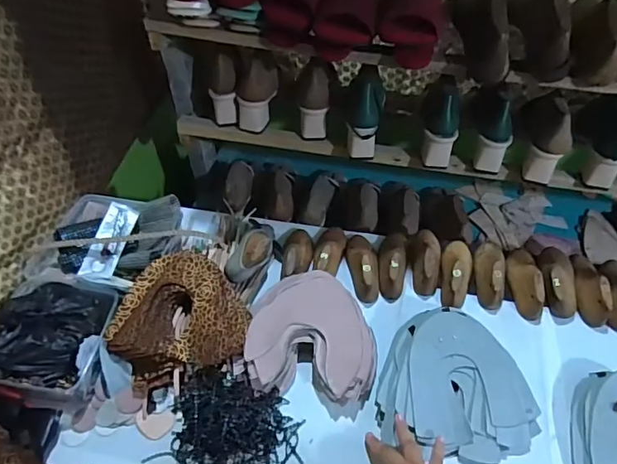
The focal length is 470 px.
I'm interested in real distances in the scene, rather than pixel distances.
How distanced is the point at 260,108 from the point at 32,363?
0.558m

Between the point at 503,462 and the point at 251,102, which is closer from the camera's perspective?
the point at 503,462

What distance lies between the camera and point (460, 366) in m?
0.665

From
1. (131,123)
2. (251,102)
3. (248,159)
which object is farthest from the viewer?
(248,159)

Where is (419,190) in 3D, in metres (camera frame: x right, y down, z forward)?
(0.281, -0.104, 1.188)

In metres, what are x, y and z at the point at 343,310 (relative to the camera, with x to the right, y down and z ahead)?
(0.053, 0.118, 0.710)

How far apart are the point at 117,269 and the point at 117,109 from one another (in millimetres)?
407

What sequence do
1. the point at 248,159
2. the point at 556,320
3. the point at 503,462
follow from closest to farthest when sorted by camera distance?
the point at 503,462 → the point at 556,320 → the point at 248,159

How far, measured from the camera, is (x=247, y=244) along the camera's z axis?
2.575ft

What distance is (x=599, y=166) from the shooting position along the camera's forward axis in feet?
2.587

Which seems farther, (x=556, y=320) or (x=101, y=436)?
(x=556, y=320)

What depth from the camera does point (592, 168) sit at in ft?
2.632

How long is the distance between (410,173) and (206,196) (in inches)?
19.95

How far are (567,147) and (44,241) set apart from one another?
905 millimetres

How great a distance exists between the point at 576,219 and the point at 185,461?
97.2 centimetres

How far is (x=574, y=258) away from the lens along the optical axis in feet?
2.690

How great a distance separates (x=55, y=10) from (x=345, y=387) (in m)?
0.765

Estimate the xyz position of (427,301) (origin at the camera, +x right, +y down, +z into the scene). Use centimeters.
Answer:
(20.2, 11.7, 79.4)

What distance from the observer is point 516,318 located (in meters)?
0.766

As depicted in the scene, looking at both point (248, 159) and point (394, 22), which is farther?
point (248, 159)

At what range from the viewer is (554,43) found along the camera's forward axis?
65.5 centimetres

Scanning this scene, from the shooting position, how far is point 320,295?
2.388ft

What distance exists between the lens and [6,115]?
73.6cm
